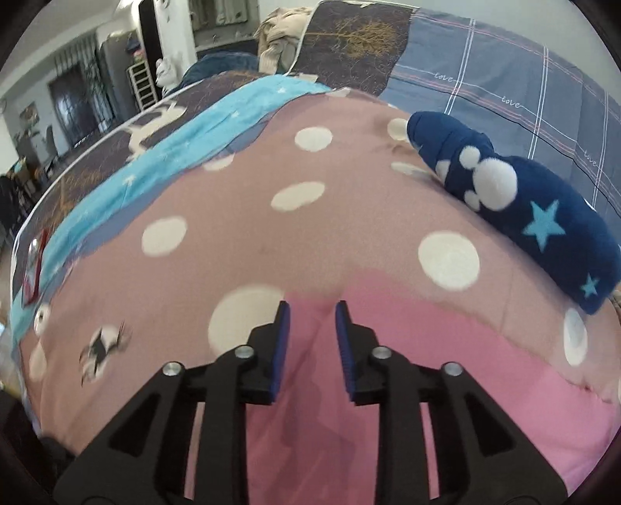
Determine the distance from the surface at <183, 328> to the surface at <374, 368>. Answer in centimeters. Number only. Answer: 17.0
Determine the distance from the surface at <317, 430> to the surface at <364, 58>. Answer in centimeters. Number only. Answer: 103.4
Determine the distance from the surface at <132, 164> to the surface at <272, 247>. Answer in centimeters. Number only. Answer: 35.9
